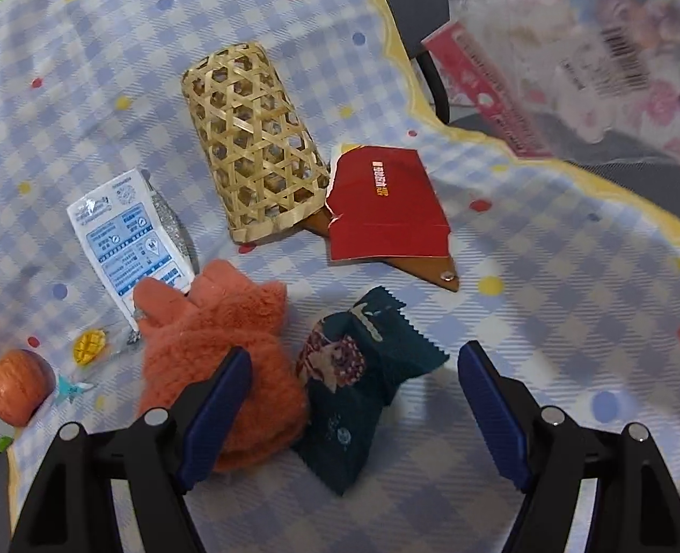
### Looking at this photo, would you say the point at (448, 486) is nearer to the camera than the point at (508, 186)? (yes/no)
Yes

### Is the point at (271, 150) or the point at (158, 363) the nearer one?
point at (158, 363)

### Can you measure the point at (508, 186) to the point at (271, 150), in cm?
17.7

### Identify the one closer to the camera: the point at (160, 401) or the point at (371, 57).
point at (160, 401)

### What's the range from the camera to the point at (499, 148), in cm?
26.5

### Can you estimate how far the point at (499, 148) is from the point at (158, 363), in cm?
30.8

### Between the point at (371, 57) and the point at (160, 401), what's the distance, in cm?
34.4

